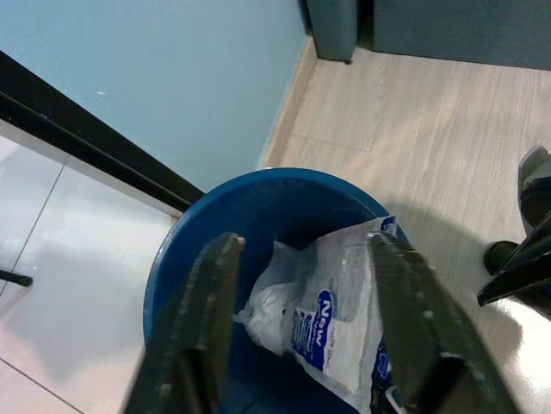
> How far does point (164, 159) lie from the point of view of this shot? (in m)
around 0.423 metres
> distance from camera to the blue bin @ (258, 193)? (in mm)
around 439 millimetres
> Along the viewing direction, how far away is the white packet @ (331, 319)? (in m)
around 0.427 metres
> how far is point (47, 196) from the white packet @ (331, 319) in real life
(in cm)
around 81.5 centimetres
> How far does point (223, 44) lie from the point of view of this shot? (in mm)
around 470 millimetres
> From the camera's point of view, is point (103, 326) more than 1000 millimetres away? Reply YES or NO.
NO
